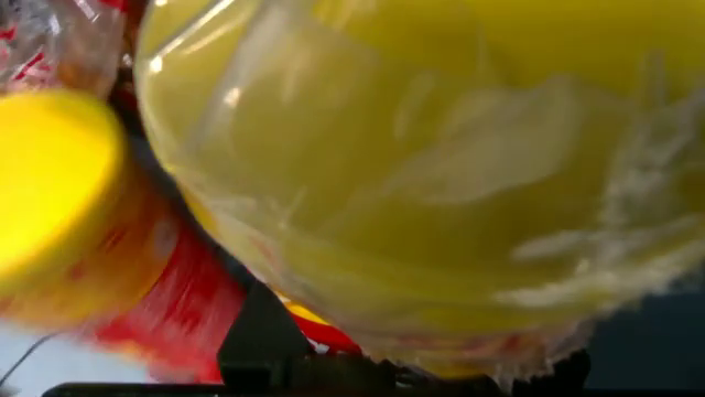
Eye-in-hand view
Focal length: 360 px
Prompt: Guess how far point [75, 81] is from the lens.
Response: 32.6 centimetres

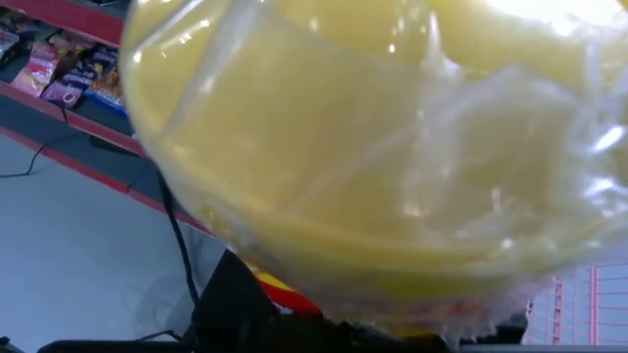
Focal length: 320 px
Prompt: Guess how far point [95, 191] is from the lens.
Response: 130.0 centimetres

